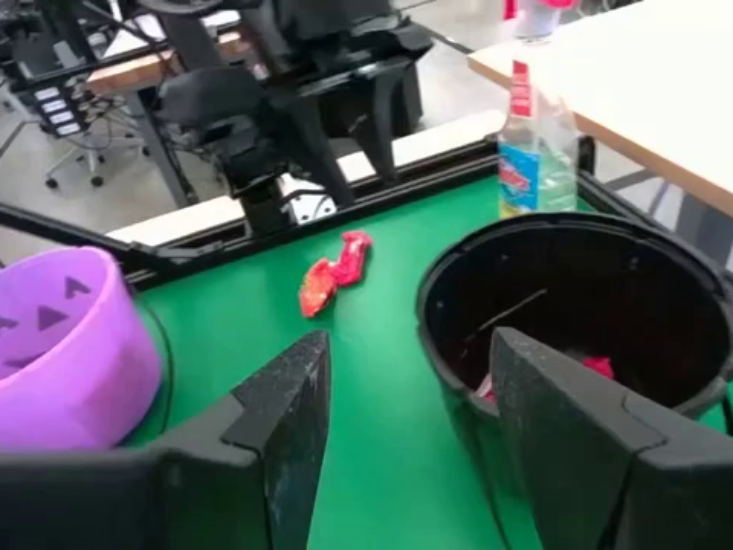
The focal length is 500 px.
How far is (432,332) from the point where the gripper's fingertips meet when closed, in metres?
0.214

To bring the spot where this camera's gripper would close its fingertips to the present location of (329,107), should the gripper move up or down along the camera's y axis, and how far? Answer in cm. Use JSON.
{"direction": "up", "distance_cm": 13.7}

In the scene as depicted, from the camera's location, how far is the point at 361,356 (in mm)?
470

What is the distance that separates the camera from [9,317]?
1.539 ft

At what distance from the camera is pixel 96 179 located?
2890 mm

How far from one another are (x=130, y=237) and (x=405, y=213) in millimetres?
407

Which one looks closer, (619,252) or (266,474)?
(266,474)

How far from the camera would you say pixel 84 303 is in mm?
494

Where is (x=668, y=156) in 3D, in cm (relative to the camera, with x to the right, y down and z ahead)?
(36.3, -14.3, 59.5)

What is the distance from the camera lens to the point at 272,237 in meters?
0.631

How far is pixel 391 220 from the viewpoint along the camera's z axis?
628 millimetres

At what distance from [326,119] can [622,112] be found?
537 mm

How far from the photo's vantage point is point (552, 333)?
0.408 m

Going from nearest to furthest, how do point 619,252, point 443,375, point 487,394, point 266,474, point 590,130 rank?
point 266,474 → point 443,375 → point 619,252 → point 487,394 → point 590,130

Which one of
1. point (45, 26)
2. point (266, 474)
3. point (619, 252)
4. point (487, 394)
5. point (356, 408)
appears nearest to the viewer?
point (266, 474)

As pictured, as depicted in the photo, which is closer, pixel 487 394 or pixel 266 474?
pixel 266 474

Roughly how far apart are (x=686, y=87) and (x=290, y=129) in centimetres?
67.7

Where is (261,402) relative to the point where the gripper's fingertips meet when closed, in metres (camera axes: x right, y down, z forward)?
(-0.025, 0.000, -0.038)

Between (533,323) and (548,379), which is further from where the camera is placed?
(533,323)

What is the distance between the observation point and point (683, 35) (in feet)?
2.832

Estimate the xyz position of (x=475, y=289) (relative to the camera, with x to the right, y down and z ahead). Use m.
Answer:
(0.082, 0.011, 0.372)

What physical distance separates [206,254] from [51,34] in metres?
1.661

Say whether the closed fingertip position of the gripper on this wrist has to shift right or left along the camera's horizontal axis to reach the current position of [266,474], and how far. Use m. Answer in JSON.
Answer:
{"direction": "left", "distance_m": 0.022}

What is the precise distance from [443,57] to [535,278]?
3490 mm

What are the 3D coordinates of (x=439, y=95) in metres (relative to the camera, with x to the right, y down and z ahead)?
(0.438, -1.086, 2.991)

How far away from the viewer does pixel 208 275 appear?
2.031 feet

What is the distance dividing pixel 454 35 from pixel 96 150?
265.4 centimetres
